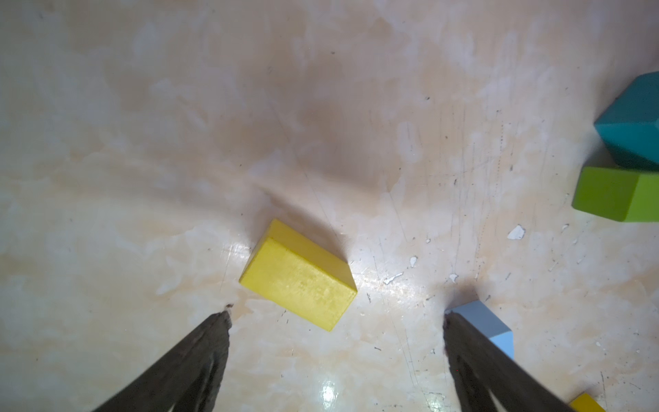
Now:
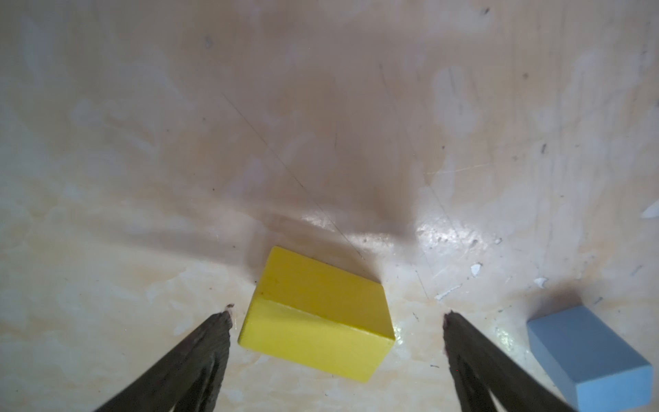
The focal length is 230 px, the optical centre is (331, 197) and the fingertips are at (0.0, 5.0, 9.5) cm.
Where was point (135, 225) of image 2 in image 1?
[163, 181]
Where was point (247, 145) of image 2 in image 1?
[275, 139]
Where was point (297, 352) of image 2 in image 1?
[284, 294]
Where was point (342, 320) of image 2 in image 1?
[324, 271]
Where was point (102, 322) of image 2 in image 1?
[86, 272]
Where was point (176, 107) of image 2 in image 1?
[233, 102]
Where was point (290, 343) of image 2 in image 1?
[281, 285]
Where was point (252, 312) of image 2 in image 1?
[260, 251]
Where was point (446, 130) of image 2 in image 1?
[402, 158]
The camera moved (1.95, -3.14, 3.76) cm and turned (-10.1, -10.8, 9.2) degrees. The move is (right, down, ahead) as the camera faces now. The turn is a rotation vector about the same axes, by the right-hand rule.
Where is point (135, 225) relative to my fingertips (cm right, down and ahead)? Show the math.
In image 1: (163, 181)
Lens distortion: small
Corrected for the turn = (163, 181) rotated by (10.1, 10.8, -9.2) degrees = (216, 165)
Disparity in x = 216 − 135 = 81 px
Pixels from centre = 216 − 331 = -115 px
Depth = (focal length × move right − pixels from centre × move ahead) ÷ disparity = (230 × 1.95 − (-115) × 3.76) ÷ 81 = (448.5 − (-432.4)) ÷ 81 = 880.9 ÷ 81 = 10.9 cm
Right of the camera = (x − centre x) × depth ÷ focal length = (135 − 331) × 10.9 ÷ 230 = -9.3 cm
Down from the camera = (y − centre y) × depth ÷ focal length = (225 − 197) × 10.9 ÷ 230 = 1.3 cm
From the fingertips = (right, down, depth) − fingertips = (-9.3, 1.3, 10.9) − (0.0, 5.0, 9.5) = (-9.3, -3.7, 1.4) cm
Is that point where the fingertips would close? no
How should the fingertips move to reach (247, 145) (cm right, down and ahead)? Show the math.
In image 1: (275, 139)
Lens distortion: small
Corrected for the turn = (275, 139) rotated by (10.1, 10.8, -9.2) degrees = (305, 103)
Disparity in x = 305 − 247 = 58 px
Pixels from centre = 305 − 331 = -26 px
Depth = (focal length × move right − pixels from centre × move ahead) ÷ disparity = (230 × 1.95 − (-26) × 3.76) ÷ 58 = (448.5 − (-97.76)) ÷ 58 = 546.26 ÷ 58 = 9.4 cm
Right of the camera = (x − centre x) × depth ÷ focal length = (247 − 331) × 9.4 ÷ 230 = -3.4 cm
Down from the camera = (y − centre y) × depth ÷ focal length = (145 − 197) × 9.4 ÷ 230 = -2.1 cm
From the fingertips = (right, down, depth) − fingertips = (-3.4, -2.1, 9.4) − (0.0, 5.0, 9.5) = (-3.4, -7.1, -0.1) cm
Is that point where the fingertips would close? no
